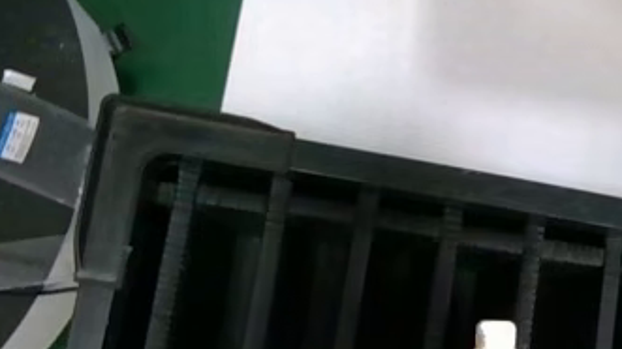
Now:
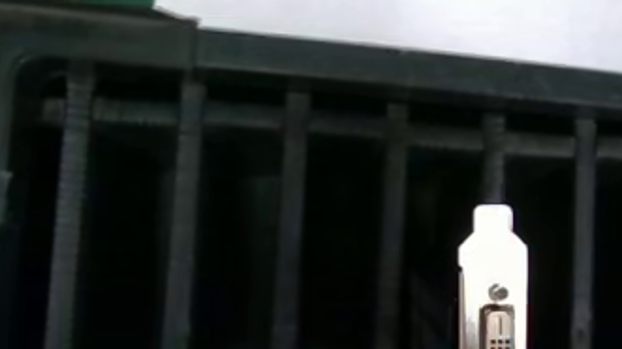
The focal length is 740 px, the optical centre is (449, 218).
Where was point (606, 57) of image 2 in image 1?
out of view
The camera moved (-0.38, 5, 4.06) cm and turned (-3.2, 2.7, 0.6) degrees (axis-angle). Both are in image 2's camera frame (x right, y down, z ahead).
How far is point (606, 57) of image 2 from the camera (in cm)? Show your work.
Match in image 1: out of view, so can't triangulate
Depth by eye: about 43.6 cm
